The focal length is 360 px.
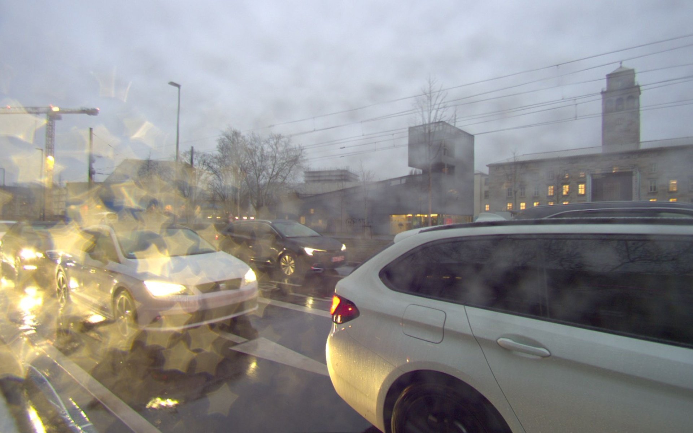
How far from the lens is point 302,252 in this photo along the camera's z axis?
8.92 metres

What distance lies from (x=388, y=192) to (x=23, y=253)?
135 feet

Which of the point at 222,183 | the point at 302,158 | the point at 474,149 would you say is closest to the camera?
the point at 474,149

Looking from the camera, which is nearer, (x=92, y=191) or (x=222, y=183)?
(x=92, y=191)

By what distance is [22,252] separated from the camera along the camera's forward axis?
922cm

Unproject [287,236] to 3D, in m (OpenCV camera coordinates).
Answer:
(-1.61, 0.62, 10.89)

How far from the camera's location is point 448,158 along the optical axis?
4387cm

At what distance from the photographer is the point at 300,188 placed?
78.9m

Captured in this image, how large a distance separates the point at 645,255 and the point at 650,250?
0.06m

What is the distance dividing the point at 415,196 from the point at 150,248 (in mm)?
40735

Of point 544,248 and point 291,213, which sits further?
point 291,213

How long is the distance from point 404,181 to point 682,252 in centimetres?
4510

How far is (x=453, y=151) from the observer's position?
45.0 meters

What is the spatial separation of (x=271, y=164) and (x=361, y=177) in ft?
180

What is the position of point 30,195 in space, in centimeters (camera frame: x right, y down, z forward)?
(-3718, -234, 4311)

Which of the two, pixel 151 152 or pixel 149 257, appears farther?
pixel 151 152

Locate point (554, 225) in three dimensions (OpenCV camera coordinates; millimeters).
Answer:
(1074, 49, 1817)

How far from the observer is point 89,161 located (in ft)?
111

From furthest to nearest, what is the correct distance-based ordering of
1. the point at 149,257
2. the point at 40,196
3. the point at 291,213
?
1. the point at 291,213
2. the point at 40,196
3. the point at 149,257

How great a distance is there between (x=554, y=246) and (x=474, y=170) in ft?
167

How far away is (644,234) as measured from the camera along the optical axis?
1.61 metres

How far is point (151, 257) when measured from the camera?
20.0 ft

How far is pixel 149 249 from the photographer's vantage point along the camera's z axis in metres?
6.13
